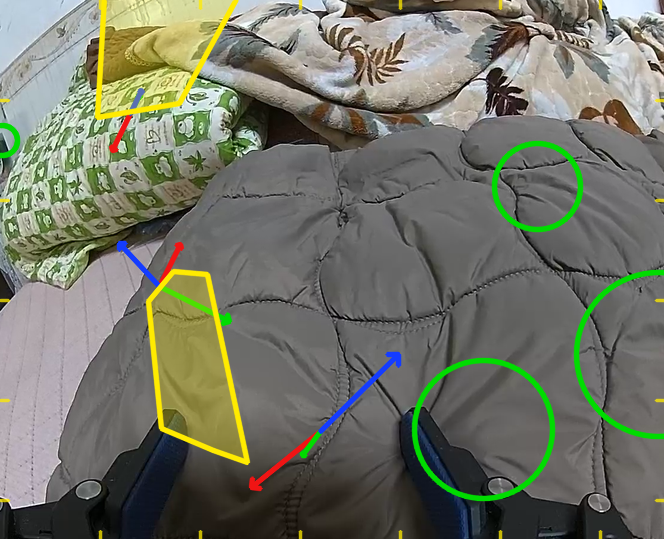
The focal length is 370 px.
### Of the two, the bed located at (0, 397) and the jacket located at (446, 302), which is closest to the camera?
The jacket

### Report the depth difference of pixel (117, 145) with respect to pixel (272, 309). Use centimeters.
21.3 cm

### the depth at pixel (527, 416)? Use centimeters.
9.1 cm

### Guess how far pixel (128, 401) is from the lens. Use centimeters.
12.3 cm

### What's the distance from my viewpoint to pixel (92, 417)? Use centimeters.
12.3 cm

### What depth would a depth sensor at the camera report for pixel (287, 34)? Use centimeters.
43.5 cm

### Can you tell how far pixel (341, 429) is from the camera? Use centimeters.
10.6 cm

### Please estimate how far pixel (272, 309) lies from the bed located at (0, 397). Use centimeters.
35.8 cm

